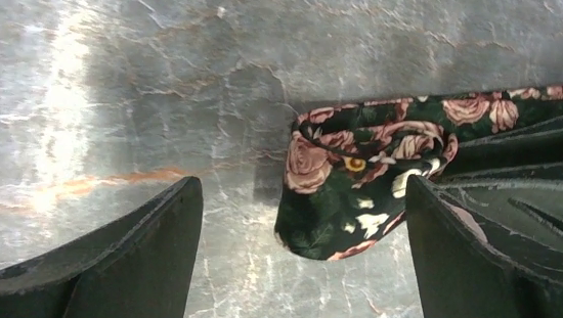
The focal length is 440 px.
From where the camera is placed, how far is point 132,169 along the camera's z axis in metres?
0.170

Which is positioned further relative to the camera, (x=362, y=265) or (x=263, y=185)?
(x=362, y=265)

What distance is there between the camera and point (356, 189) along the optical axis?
157 mm

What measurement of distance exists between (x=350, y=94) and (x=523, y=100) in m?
0.084

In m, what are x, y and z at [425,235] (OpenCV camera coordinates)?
(0.040, 0.021, 0.121)

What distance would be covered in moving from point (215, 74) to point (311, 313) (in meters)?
0.119

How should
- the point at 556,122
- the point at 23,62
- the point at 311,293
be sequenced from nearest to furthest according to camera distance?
the point at 23,62, the point at 556,122, the point at 311,293

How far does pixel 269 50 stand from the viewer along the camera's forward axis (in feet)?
0.554

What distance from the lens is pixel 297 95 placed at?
0.177m

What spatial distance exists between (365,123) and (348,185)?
0.032 m

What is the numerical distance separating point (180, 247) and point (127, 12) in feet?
0.277

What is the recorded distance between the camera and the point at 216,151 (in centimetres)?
17.6

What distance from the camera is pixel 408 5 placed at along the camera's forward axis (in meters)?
0.177

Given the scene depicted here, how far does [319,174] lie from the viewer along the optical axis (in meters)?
0.155

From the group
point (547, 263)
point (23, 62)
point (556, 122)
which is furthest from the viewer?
point (556, 122)

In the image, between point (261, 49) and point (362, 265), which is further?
point (362, 265)

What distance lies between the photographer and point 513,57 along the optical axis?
0.197 m

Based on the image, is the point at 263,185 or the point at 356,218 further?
the point at 263,185

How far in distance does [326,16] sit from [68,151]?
10.8 centimetres

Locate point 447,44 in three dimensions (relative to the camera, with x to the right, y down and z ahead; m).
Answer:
(0.073, -0.050, 0.187)

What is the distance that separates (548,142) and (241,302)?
14.4 centimetres

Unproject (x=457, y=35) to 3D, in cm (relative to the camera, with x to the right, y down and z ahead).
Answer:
(7.7, -5.4, 18.7)

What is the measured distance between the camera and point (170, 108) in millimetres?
167
